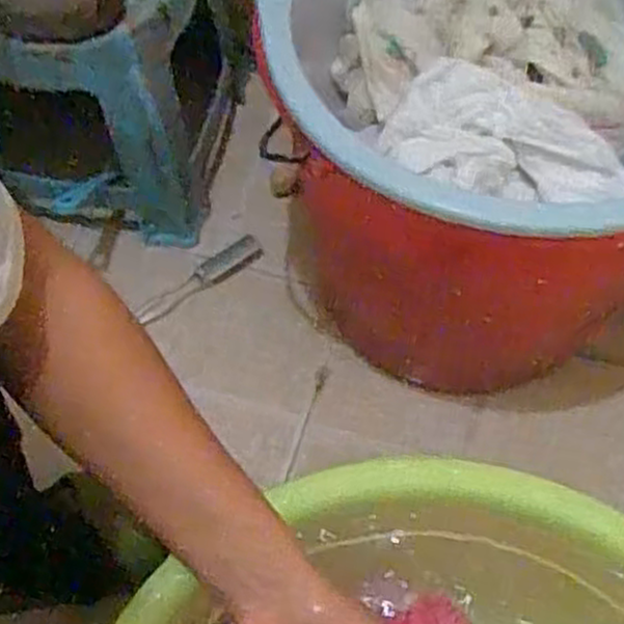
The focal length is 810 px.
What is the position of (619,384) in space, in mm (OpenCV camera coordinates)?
(292, 71, 797)

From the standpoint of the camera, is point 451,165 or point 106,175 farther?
point 106,175

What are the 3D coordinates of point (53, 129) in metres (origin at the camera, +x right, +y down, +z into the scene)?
(-0.251, -0.176, 0.781)

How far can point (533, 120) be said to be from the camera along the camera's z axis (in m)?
0.584

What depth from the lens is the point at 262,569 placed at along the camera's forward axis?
44.3 centimetres

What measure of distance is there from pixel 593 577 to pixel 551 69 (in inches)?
14.29

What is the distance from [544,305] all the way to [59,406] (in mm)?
619

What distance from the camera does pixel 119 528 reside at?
495 mm

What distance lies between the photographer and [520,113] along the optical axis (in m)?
0.585

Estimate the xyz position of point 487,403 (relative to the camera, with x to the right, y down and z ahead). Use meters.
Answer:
(0.167, 0.089, 0.789)

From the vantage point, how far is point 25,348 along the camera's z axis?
0.433 m

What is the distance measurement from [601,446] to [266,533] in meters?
0.429

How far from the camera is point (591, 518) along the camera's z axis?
545mm

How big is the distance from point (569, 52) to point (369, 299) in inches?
14.80

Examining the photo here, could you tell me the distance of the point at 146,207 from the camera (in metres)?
0.843

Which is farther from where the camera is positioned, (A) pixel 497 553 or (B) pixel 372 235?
(B) pixel 372 235

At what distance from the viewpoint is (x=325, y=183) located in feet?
2.963

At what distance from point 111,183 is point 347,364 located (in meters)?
0.302

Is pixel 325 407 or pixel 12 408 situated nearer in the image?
pixel 12 408

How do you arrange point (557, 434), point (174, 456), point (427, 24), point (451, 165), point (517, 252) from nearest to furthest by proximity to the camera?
point (174, 456) < point (451, 165) < point (427, 24) < point (557, 434) < point (517, 252)

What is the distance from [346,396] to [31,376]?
0.396 m

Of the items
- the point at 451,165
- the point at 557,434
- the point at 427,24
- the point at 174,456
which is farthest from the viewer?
the point at 557,434

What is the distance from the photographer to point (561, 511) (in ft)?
1.793
